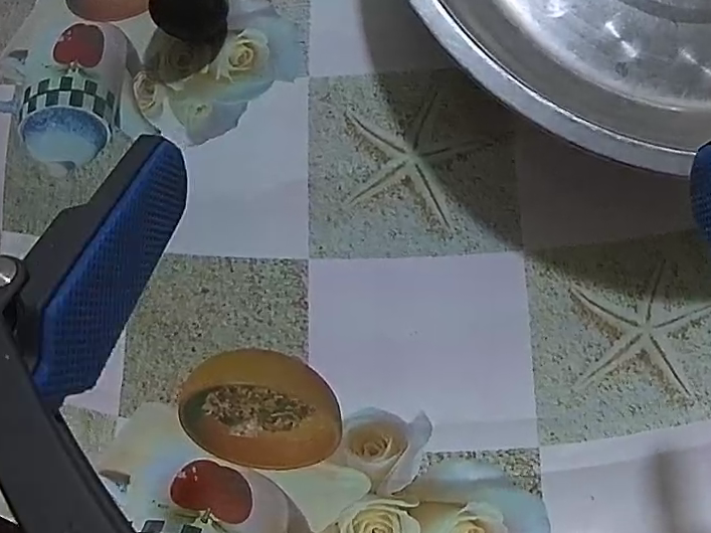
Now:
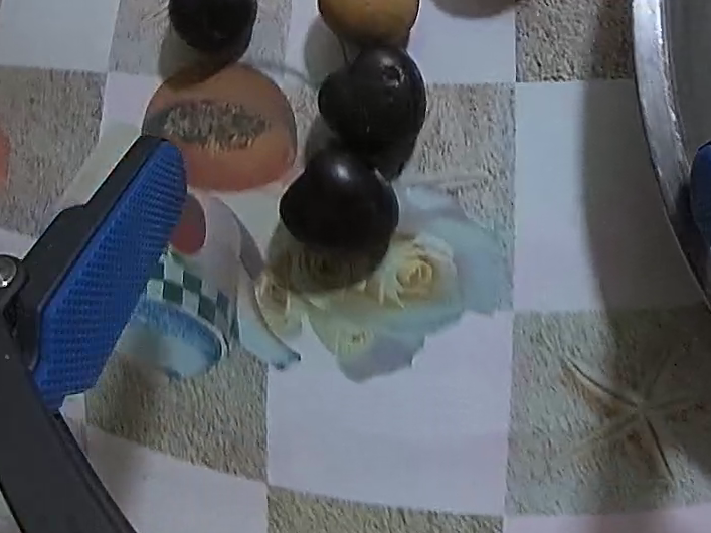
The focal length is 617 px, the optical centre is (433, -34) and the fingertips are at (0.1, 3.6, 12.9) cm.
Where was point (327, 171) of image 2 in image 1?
out of view
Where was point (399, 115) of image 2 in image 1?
out of view
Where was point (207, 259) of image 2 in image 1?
[102, 69]
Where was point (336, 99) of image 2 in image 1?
out of view
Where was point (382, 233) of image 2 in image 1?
[214, 16]
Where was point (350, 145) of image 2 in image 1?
out of view
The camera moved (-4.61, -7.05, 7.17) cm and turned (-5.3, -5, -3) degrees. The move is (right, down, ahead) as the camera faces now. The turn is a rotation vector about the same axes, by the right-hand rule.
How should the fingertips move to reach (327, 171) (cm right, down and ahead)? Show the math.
Same point in image 1: out of view, so can't triangulate
Estimated depth ≈ 13.8 cm
Right of the camera ≈ -2.5 cm
Down from the camera ≈ 4.8 cm
Offset = (right, down, depth) - fingertips = (-2.5, 4.8, 13.8) - (0.1, 3.6, 12.9) = (-2.6, 1.2, 0.9) cm
Would the fingertips close on that exact spot? maybe
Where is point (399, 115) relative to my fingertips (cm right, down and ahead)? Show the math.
Same point in image 1: out of view, so can't triangulate
Estimated depth ≈ 14.6 cm
Right of the camera = (x - centre x) * depth / focal length = (399 - 433) * 14.6 / 617 = -0.8 cm
Down from the camera = (y - centre y) * depth / focal length = (115 - (-34)) * 14.6 / 617 = 3.5 cm
Offset = (right, down, depth) - fingertips = (-0.8, 3.5, 14.6) - (0.1, 3.6, 12.9) = (-0.9, -0.1, 1.7) cm
Would the fingertips close on that exact spot? no
